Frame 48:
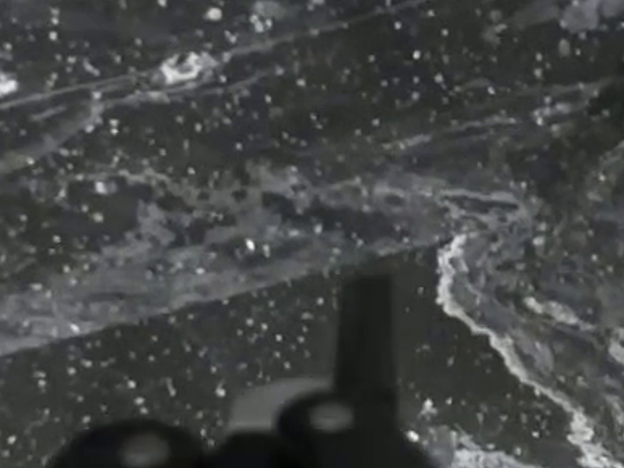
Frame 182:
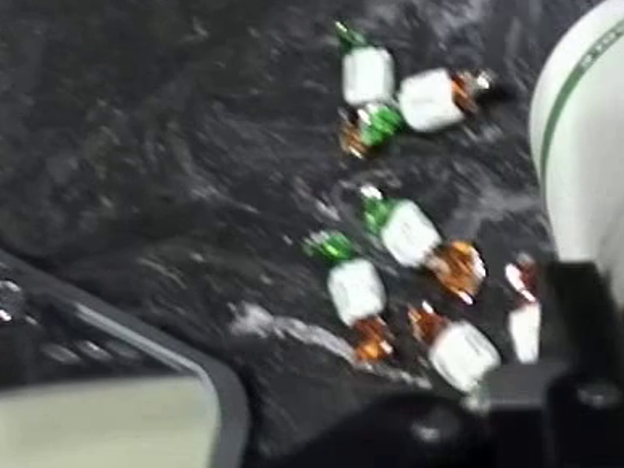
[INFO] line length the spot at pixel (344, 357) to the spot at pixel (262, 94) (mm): 119
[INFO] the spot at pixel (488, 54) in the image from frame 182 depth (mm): 447
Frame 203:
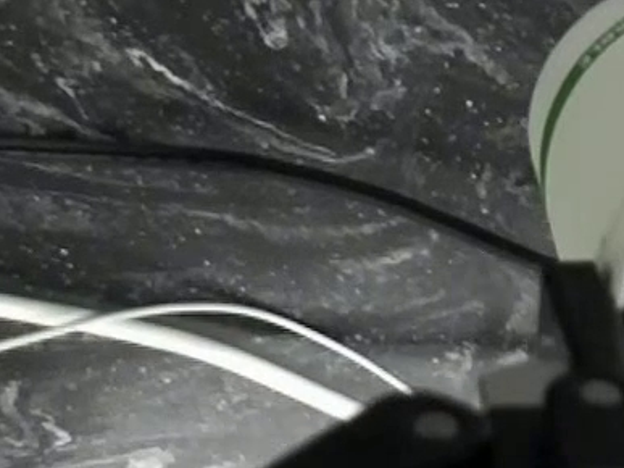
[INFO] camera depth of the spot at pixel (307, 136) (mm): 364
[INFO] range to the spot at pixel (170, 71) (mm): 353
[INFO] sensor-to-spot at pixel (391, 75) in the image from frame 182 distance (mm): 470
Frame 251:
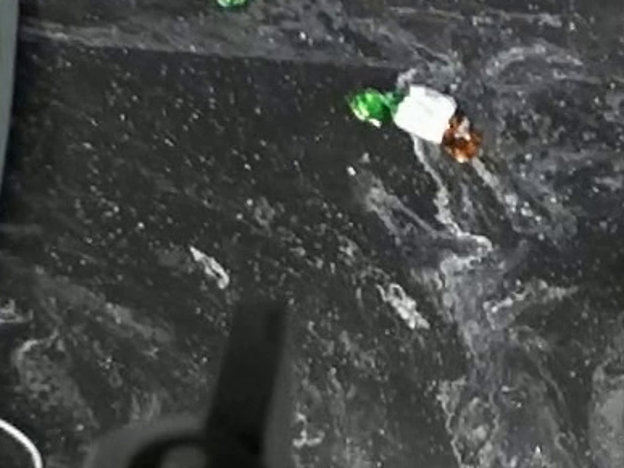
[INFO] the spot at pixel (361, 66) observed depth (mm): 486
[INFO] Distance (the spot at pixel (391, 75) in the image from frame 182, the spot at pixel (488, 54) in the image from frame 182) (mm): 43
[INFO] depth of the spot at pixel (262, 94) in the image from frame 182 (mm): 503
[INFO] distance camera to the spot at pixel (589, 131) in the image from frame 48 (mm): 254
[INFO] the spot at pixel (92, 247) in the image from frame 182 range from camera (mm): 545
